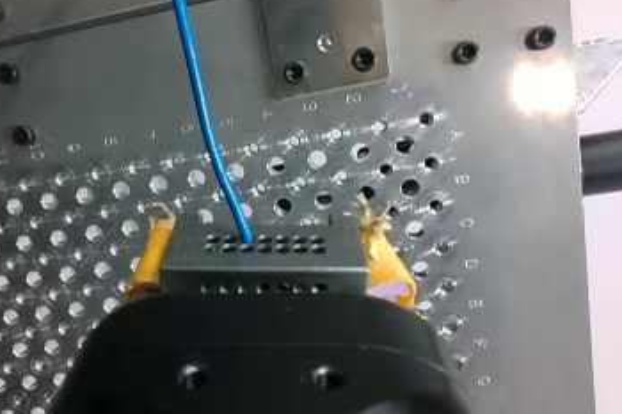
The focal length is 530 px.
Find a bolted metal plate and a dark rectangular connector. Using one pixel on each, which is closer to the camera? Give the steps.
Bolted metal plate: at (320, 32), depth ≈ 23.5 cm
Dark rectangular connector: at (262, 262), depth ≈ 10.6 cm
Compare the depths: 10.6 < 23.5
Closer: dark rectangular connector
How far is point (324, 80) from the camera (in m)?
0.240
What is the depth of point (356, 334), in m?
0.079
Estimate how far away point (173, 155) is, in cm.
26.2
